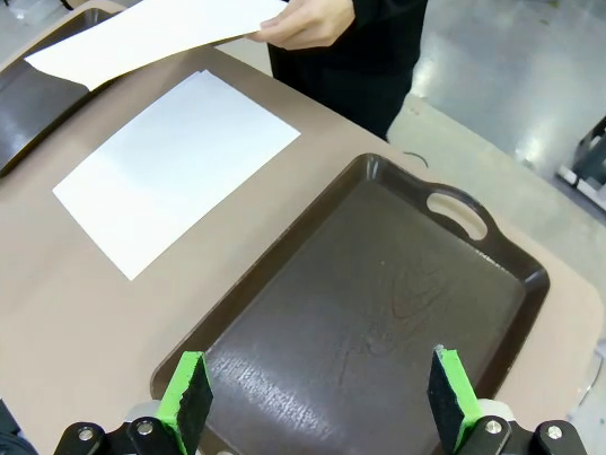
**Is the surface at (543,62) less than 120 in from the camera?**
Yes.

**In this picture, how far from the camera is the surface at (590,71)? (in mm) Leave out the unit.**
2197

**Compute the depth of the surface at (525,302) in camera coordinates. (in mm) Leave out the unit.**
440

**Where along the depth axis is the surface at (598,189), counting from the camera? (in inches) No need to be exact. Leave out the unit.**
66

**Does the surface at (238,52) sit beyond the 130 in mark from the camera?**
No.

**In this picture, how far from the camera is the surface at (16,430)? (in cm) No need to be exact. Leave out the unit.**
48

